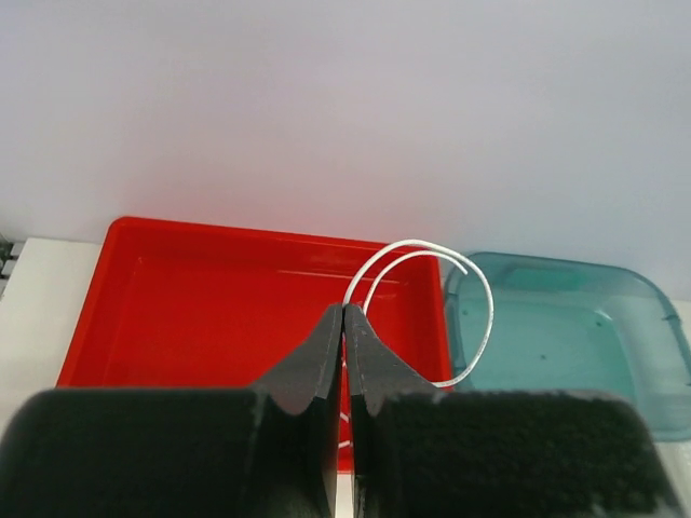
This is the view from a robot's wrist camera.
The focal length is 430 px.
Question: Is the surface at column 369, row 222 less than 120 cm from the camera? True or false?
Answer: true

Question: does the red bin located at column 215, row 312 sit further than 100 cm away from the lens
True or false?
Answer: false

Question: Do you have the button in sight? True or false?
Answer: false

